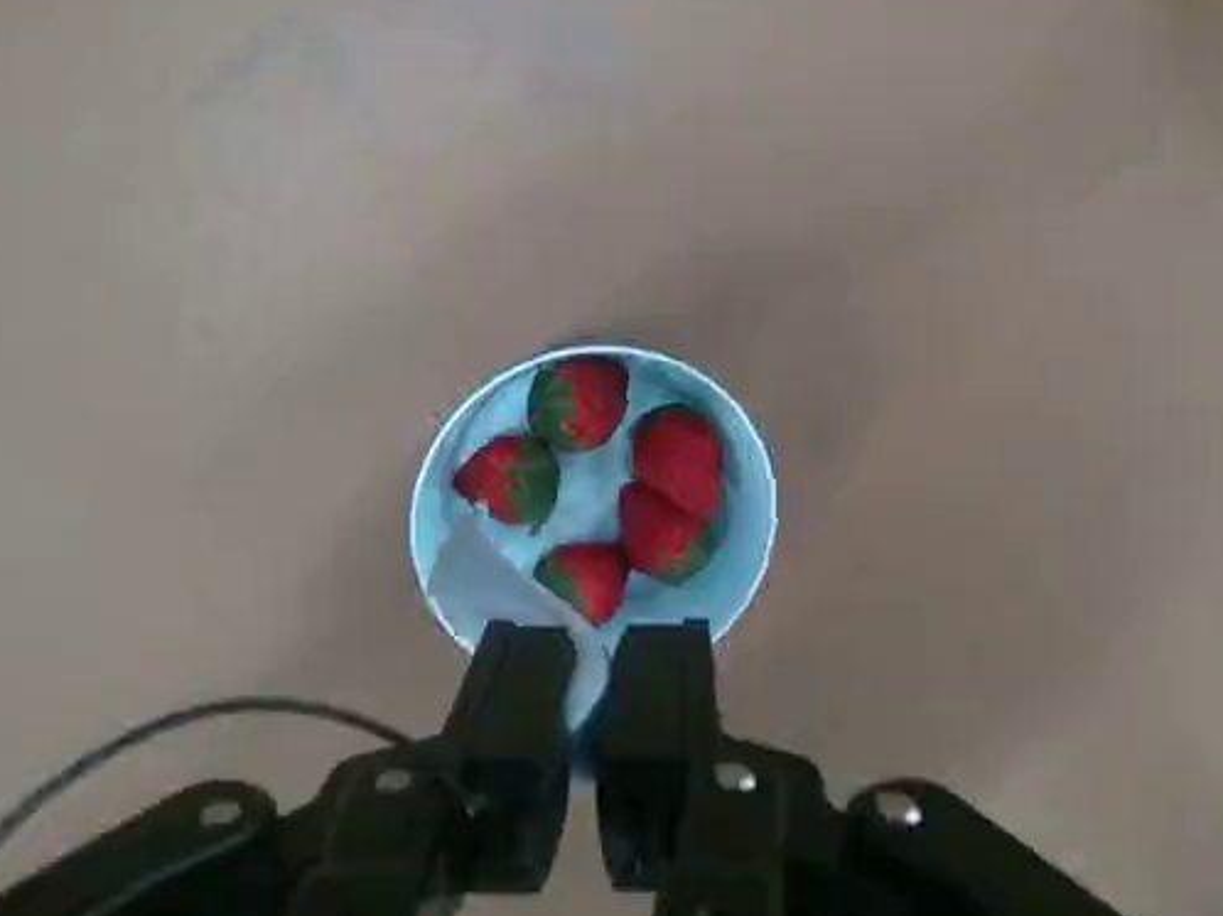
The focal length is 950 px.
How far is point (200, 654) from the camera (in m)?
0.34
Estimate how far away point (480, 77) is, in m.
0.32
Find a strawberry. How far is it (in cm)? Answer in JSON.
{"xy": [578, 408], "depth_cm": 31.3}
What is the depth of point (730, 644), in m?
0.38
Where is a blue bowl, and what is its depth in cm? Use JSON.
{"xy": [718, 593], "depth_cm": 33.0}
